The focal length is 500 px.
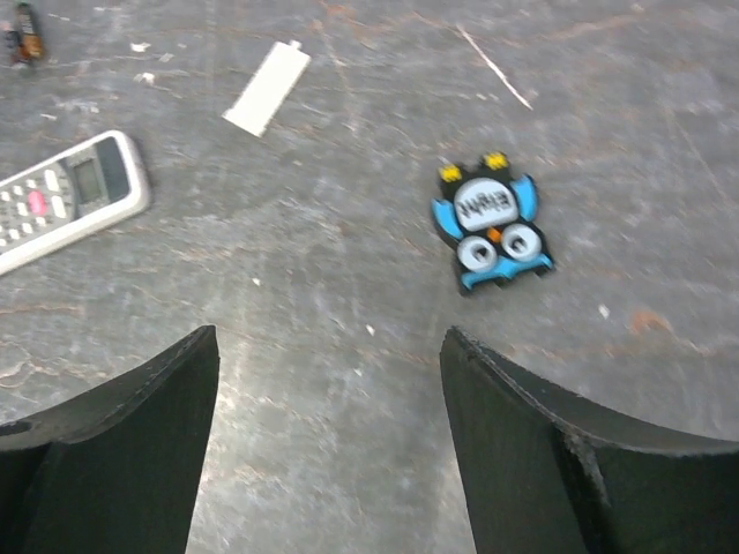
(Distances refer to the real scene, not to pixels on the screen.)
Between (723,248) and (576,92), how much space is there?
0.11 meters

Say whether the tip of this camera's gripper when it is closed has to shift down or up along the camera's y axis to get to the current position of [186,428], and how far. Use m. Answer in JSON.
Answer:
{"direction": "down", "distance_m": 0.018}

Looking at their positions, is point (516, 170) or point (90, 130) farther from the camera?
point (90, 130)

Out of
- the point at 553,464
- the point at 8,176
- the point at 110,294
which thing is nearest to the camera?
the point at 553,464

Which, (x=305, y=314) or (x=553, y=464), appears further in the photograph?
(x=305, y=314)

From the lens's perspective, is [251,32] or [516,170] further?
[251,32]

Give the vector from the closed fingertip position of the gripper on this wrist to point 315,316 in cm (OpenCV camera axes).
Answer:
(-1.9, 0.5, 13.3)

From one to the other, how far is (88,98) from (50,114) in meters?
0.03

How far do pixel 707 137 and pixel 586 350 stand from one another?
135 millimetres

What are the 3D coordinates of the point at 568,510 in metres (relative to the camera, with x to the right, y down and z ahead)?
(0.027, 0.032, 0.070)

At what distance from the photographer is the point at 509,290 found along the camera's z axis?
276mm

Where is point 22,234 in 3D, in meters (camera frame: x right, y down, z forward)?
(-0.211, -0.026, 0.288)

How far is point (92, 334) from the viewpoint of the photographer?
0.29 metres

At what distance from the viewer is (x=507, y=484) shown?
0.09m

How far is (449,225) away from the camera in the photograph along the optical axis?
26.6 cm

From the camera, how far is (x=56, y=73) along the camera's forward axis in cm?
32.6

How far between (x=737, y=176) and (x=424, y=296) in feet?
0.58

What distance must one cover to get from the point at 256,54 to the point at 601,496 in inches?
12.64

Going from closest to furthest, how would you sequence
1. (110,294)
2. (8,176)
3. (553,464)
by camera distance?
(553,464), (110,294), (8,176)

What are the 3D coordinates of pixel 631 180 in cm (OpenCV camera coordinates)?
(14.2, -5.3, 28.2)

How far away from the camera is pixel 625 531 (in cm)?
6.1

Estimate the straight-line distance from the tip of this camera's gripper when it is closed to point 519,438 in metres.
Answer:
0.07

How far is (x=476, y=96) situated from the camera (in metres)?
0.30

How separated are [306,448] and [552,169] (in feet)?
0.68

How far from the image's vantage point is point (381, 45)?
30.9 cm

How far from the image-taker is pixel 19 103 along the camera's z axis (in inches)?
12.79

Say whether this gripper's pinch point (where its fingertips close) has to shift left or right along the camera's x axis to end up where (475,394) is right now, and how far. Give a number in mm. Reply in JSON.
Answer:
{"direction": "right", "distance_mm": 36}
